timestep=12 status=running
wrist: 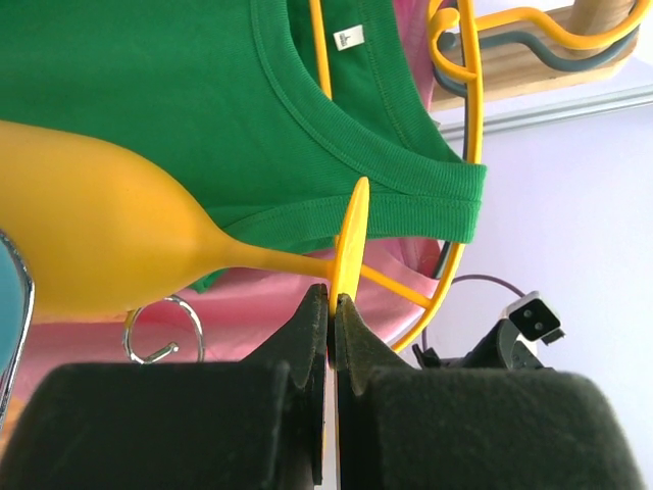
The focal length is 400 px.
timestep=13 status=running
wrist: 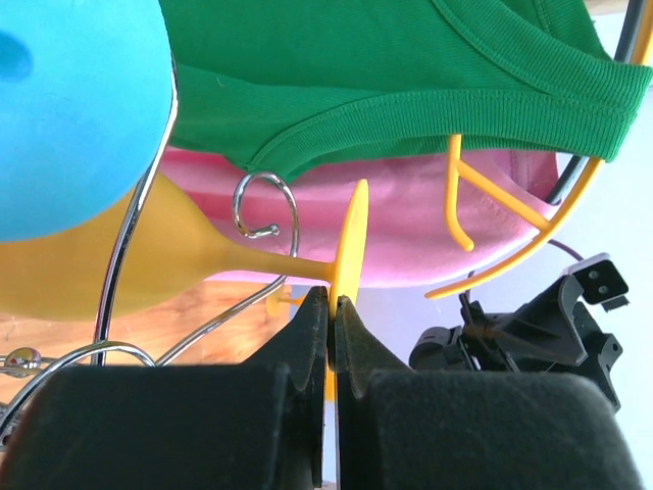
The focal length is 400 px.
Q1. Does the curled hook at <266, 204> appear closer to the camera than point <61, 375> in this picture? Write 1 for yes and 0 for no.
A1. 0

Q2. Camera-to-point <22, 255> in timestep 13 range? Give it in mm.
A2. 135

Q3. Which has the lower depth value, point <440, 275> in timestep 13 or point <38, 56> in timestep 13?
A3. point <38, 56> in timestep 13

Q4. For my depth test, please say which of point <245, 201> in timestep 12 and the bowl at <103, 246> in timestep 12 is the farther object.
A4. point <245, 201> in timestep 12

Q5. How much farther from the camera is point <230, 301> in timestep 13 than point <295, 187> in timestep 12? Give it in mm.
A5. 469

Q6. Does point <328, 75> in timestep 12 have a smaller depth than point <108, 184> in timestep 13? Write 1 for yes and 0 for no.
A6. 0

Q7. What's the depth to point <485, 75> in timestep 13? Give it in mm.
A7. 196

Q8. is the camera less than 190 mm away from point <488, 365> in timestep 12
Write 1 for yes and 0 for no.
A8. 0

